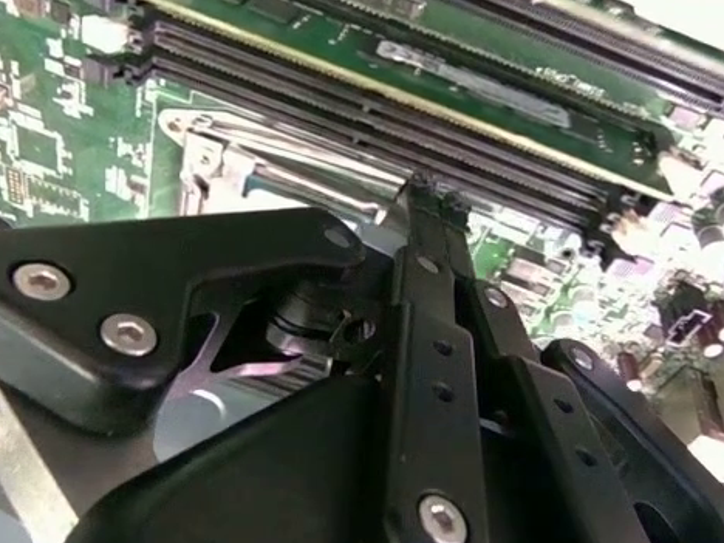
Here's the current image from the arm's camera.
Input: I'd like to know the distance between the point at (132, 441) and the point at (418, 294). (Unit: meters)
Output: 0.054 meters
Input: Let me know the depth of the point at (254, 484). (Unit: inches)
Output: 2.6 inches
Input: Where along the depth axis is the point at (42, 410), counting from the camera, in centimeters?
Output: 7.1 centimeters
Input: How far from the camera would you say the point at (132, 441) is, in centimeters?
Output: 7.3 centimeters
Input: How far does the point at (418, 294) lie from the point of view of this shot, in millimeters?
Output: 109 millimeters
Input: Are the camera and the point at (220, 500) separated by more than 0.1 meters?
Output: No
